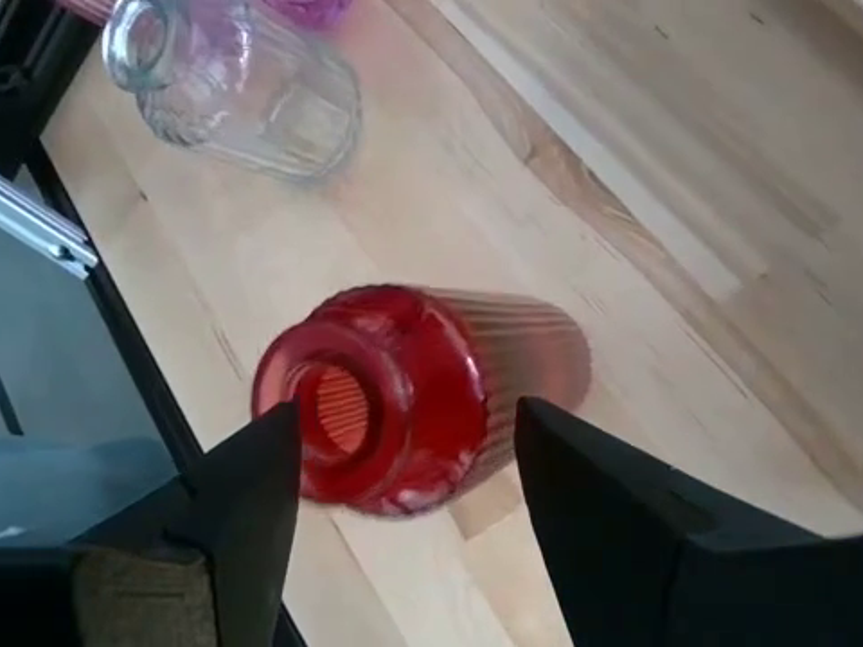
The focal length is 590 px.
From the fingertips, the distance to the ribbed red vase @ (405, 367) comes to 1.2 cm.
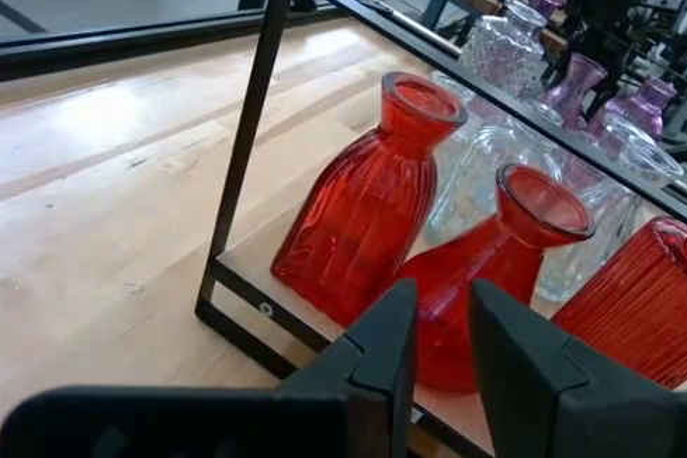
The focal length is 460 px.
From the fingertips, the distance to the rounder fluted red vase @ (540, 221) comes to 7.0 cm.
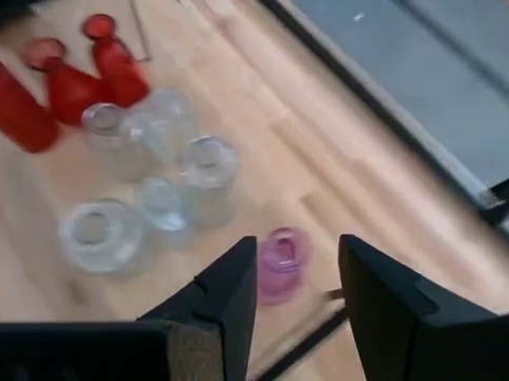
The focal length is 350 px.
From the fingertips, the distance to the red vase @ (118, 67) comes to 37.2 cm.
